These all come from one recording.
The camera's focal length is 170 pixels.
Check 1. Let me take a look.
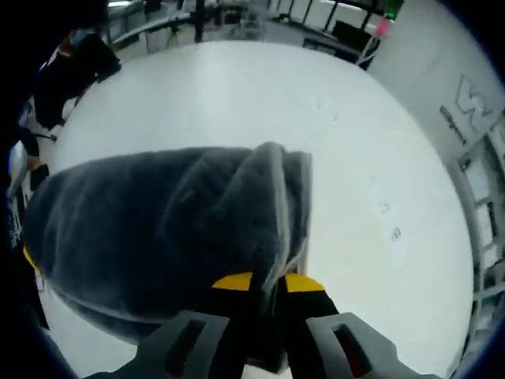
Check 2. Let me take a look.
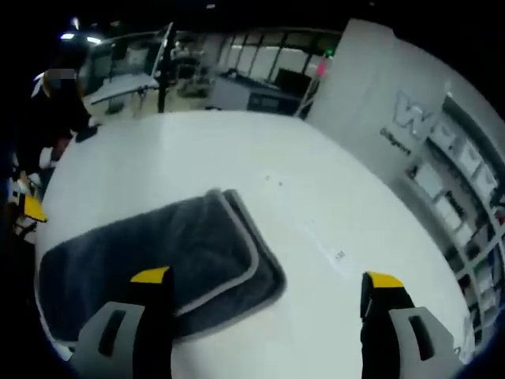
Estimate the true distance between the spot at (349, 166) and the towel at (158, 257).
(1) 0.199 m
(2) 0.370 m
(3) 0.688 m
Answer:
(3)
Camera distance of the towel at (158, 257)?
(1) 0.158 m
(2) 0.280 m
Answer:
(1)
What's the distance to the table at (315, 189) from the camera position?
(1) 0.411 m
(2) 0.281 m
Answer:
(1)
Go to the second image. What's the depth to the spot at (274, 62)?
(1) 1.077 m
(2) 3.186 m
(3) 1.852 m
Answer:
(2)
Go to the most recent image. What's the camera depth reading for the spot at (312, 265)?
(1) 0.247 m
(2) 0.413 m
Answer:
(1)
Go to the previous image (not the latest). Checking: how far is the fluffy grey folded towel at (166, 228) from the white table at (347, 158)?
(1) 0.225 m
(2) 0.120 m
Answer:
(1)
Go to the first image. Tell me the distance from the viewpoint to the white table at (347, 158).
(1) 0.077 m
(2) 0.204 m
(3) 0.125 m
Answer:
(2)
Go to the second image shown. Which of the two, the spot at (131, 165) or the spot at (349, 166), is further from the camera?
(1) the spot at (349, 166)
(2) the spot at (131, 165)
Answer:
(1)
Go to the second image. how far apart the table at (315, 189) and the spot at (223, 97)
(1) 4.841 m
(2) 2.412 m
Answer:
(2)
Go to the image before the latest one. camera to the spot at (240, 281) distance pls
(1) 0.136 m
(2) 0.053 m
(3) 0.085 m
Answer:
(3)
